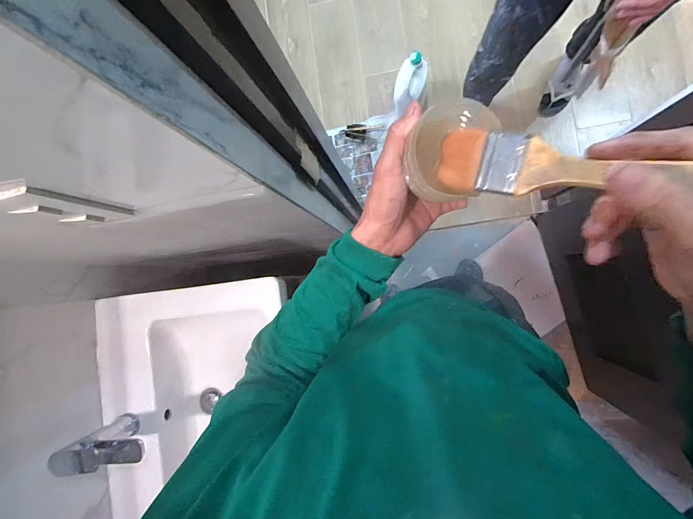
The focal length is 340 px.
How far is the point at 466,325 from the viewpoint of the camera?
434 mm

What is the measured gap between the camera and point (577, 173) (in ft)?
0.740

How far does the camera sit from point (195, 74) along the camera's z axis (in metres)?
0.260

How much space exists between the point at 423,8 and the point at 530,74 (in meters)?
0.585

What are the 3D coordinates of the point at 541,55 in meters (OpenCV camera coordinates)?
(0.799, -0.838, 1.398)

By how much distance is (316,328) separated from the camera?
384 mm

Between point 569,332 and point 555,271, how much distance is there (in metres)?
0.259

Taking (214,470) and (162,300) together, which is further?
(162,300)

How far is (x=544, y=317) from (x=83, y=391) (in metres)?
1.552

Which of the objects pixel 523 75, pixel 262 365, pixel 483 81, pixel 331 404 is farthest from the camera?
pixel 523 75

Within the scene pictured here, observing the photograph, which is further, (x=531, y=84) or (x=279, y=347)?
(x=531, y=84)

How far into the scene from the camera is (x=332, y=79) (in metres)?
1.674

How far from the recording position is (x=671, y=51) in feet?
4.540

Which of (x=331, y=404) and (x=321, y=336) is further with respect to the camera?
(x=321, y=336)

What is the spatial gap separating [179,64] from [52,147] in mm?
546

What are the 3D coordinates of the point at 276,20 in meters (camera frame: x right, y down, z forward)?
(-0.356, -1.210, 1.728)

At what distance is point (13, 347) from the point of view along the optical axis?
58.9cm

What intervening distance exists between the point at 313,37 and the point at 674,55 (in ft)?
5.100

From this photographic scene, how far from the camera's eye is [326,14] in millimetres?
1696

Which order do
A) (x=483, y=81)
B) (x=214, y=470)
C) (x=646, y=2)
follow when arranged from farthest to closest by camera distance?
1. (x=483, y=81)
2. (x=646, y=2)
3. (x=214, y=470)

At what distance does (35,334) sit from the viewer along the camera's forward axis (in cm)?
62.9

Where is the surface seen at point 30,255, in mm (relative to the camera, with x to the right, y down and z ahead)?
(-746, -9, 807)

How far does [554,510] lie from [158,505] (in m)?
0.275
